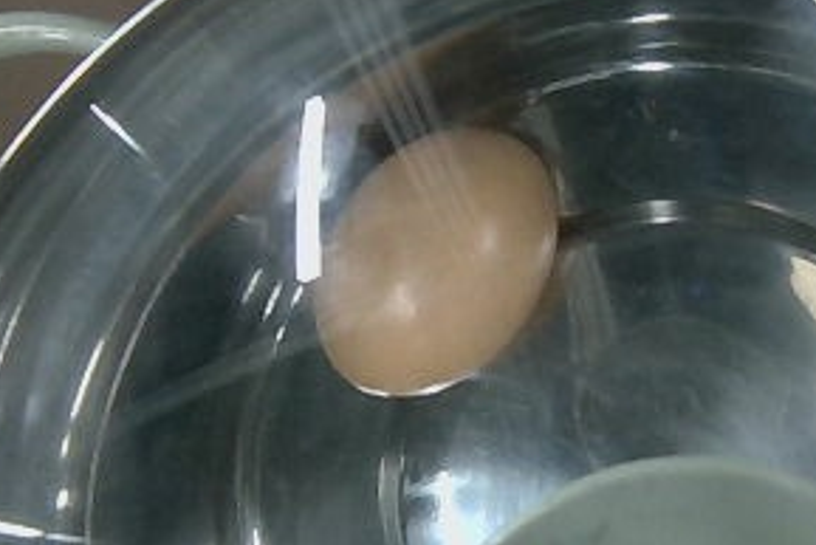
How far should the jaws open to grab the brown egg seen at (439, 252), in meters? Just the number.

0.042

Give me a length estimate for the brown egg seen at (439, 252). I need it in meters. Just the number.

0.059

